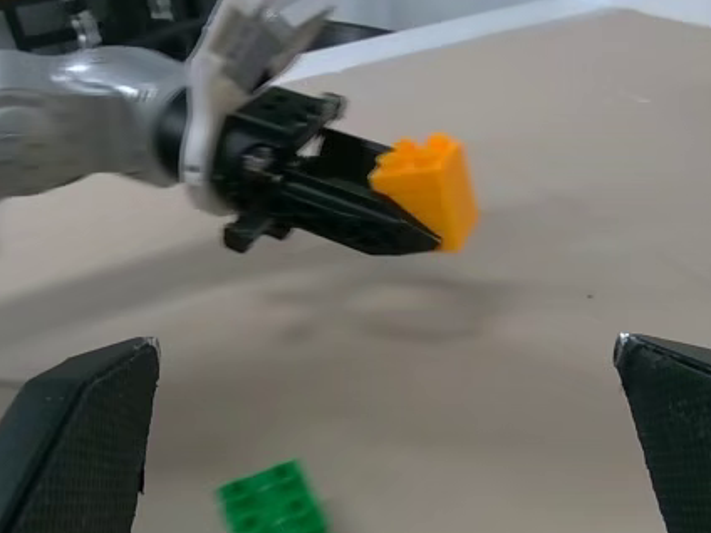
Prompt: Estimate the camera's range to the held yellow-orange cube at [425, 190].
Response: 264 millimeters

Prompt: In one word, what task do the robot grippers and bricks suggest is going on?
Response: Stacking

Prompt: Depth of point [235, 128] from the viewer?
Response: 281 millimeters

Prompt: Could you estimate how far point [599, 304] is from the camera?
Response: 336 millimeters

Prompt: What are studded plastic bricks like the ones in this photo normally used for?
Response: They are normally snapped together to build toy structures.

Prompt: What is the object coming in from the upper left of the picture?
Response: A robot arm with a black gripper

